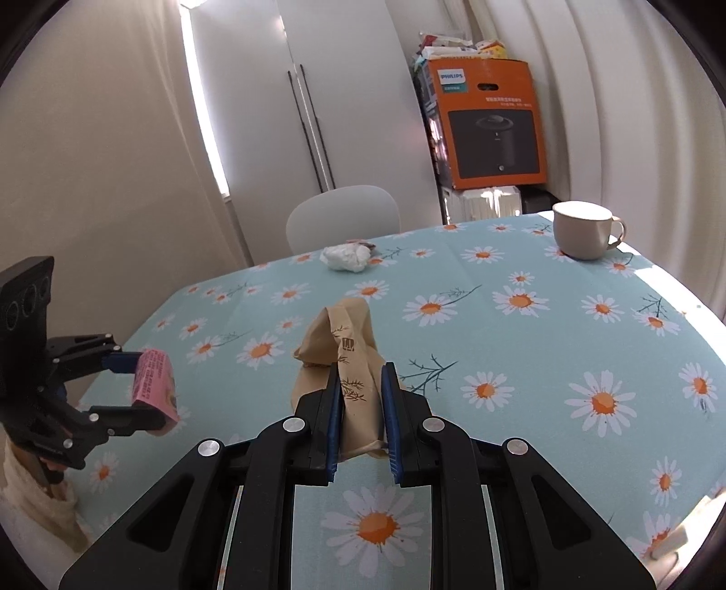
the crumpled white tissue at column 345, row 258 est. width = 5 centimeters
the white chair at column 345, row 213 → the beige cup at column 586, row 235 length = 76 centimeters
shallower of the crumpled brown paper bag at column 338, row 336 and the white chair at column 345, row 213 = the crumpled brown paper bag
distance from camera to the beige cup at column 586, row 235 = 28 centimeters
